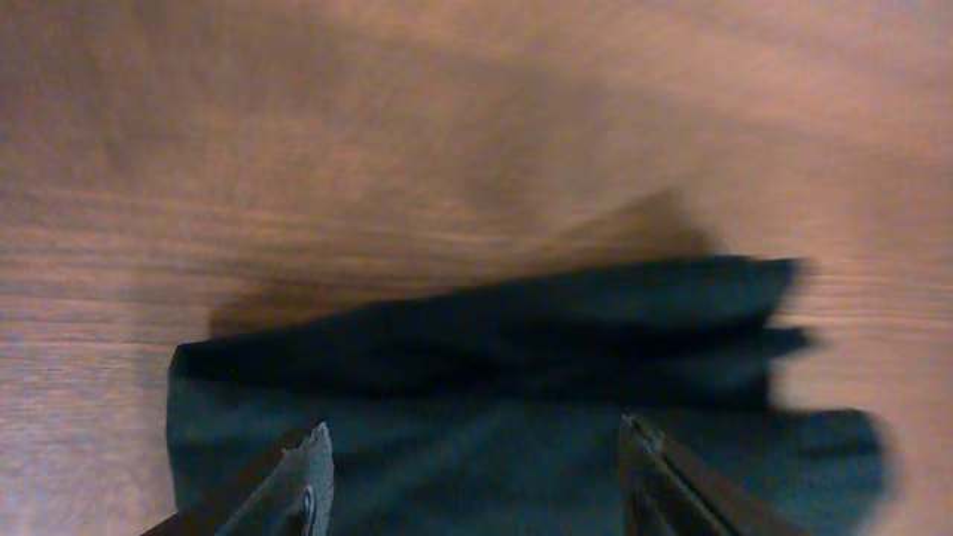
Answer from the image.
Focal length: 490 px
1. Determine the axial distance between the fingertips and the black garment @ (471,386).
The black garment @ (471,386) lies ahead of the gripper tips, along the gripper axis, by 68mm.
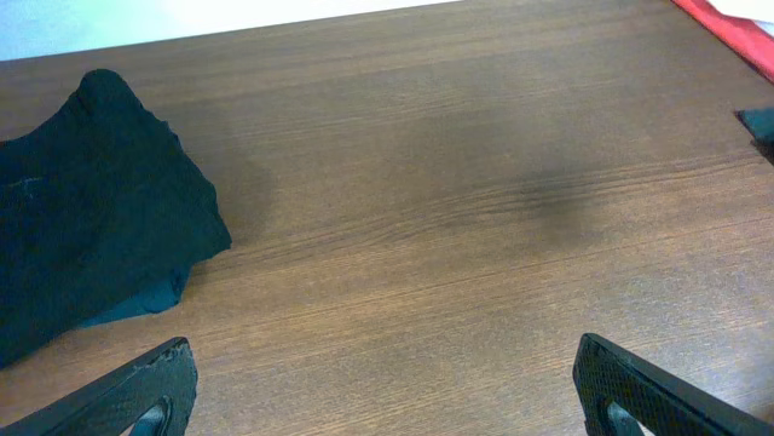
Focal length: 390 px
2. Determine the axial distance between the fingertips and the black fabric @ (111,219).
The black fabric @ (111,219) lies ahead of the gripper tips, along the gripper axis, by 247mm.
